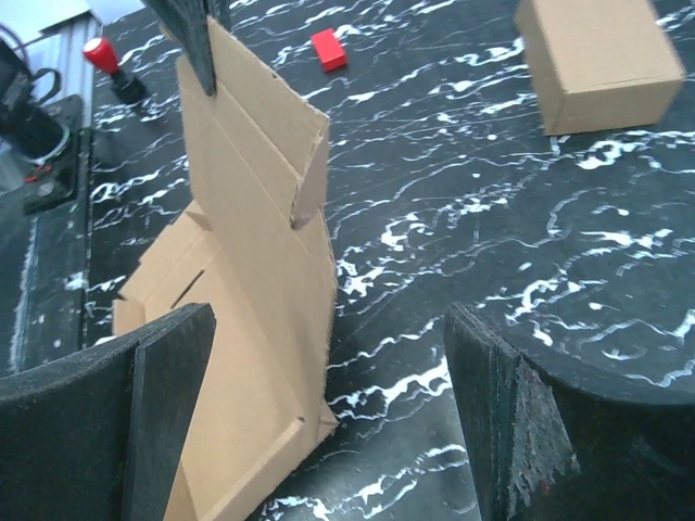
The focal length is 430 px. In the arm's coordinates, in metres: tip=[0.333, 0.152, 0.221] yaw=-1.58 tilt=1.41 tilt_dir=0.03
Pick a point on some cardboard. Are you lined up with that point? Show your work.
Cardboard: pixel (606, 70)
Going straight down, the gripper lands at: (388, 419)
Gap right in the image ≈ 0.211 m
Gap up in the image ≈ 0.263 m
Image right, in the arm's axes = (cos(yaw), sin(yaw)) = (cos(-1.58), sin(-1.58)) = (-0.009, -1.000)
Image up, in the arm's axes = (-sin(yaw), cos(yaw)) = (1.000, -0.009)
Move = gap right × image right + gap up × image up = 0.211 × (-0.009, -1.000) + 0.263 × (1.000, -0.009) = (0.261, -0.213) m
Goal = tip + move = (0.333, 0.152) + (0.261, -0.213) = (0.594, -0.061) m
Length of the move = √(0.261² + (-0.213)²) = 0.337 m
Lined up (within 0.02 m)? 0.337 ≥ 0.02, so no
